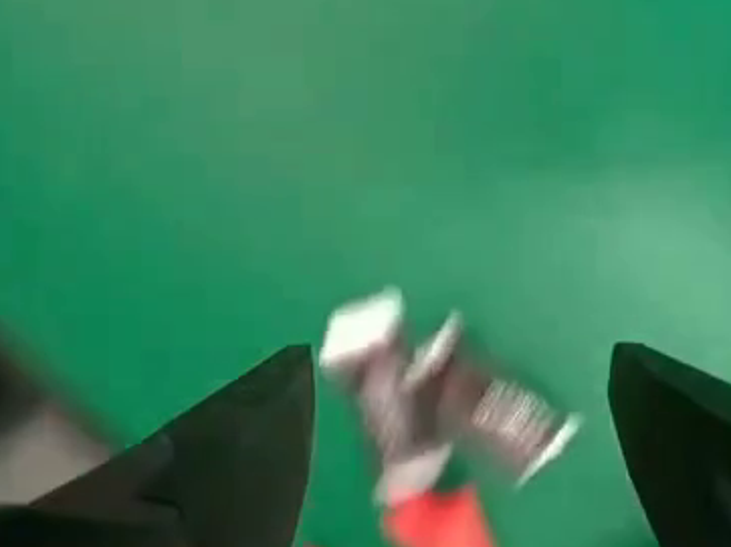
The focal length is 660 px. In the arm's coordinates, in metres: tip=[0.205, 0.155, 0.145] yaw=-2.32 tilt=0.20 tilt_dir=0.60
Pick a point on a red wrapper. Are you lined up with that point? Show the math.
Red wrapper: pixel (437, 529)
Going straight down, the gripper lands at: (518, 185)
Offset right in the picture ≈ -0.027 m
Offset up in the picture ≈ -0.152 m
Picture right, in the arm's axes = (cos(yaw), sin(yaw)) = (cos(-2.32), sin(-2.32)) = (-0.681, -0.732)
Picture up, in the arm's axes = (-sin(yaw), cos(yaw)) = (0.732, -0.681)
Move = offset right * picture right + offset up * picture up = -0.027 * (-0.681, -0.732) + (-0.152) * (0.732, -0.681) = (-0.093, 0.123) m
New position = tip + move = (0.205, 0.155) + (-0.093, 0.123) = (0.112, 0.278) m
Length of the move = sqrt((-0.093)^2 + 0.123^2) = 0.154 m
Lined up (within 0.02 m)? 0.154 >= 0.02, so no
